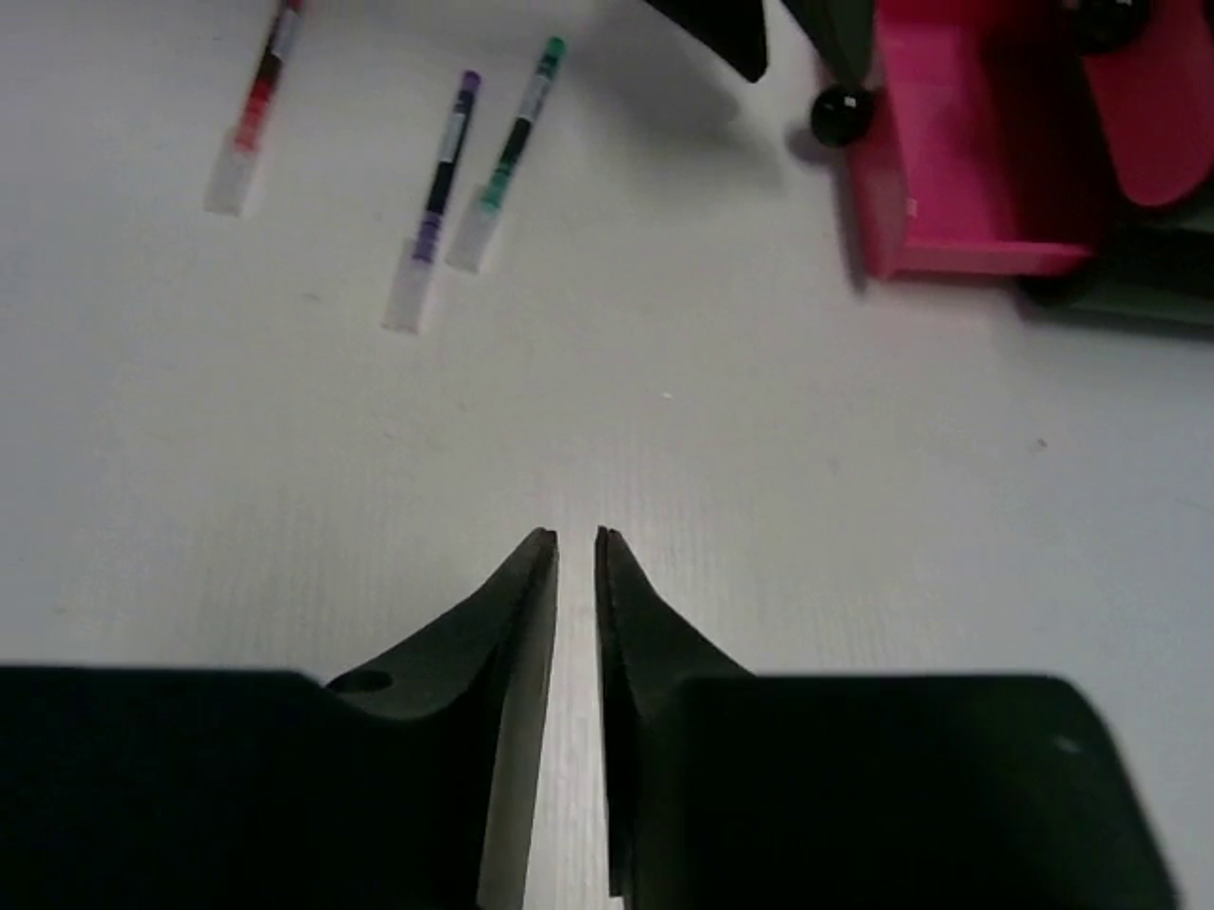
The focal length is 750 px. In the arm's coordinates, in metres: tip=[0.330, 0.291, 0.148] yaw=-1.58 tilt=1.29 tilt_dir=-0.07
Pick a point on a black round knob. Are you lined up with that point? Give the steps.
Black round knob: pixel (841, 114)
Where the gripper would land if lowered vertically: (514, 649)
Error right in the picture ≈ 0.136 m
Error up in the picture ≈ 0.249 m
Picture right, in the arm's axes = (cos(yaw), sin(yaw)) = (cos(-1.58), sin(-1.58)) = (-0.009, -1.000)
Picture up, in the arm's axes = (-sin(yaw), cos(yaw)) = (1.000, -0.009)
Move = error right · picture right + error up · picture up = 0.136 · (-0.009, -1.000) + 0.249 · (1.000, -0.009) = (0.248, -0.138) m
Target = tip + move = (0.330, 0.291) + (0.248, -0.138) = (0.578, 0.153) m
Length of the move = √(0.248² + (-0.138)²) = 0.284 m
Lined up (within 0.02 m)? 0.284 ≥ 0.02, so no
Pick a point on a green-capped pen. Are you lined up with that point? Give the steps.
Green-capped pen: pixel (475, 236)
Where the gripper would land if lowered vertically: (514, 649)
Error right in the picture ≈ -0.029 m
Error up in the picture ≈ 0.177 m
Picture right, in the arm's axes = (cos(yaw), sin(yaw)) = (cos(-1.58), sin(-1.58)) = (-0.009, -1.000)
Picture up, in the arm's axes = (-sin(yaw), cos(yaw)) = (1.000, -0.009)
Move = error right · picture right + error up · picture up = -0.029 · (-0.009, -1.000) + 0.177 · (1.000, -0.009) = (0.177, 0.027) m
Target = tip + move = (0.330, 0.291) + (0.177, 0.027) = (0.507, 0.318) m
Length of the move = √(0.177² + 0.027²) = 0.179 m
Lined up (within 0.02 m)? 0.179 ≥ 0.02, so no
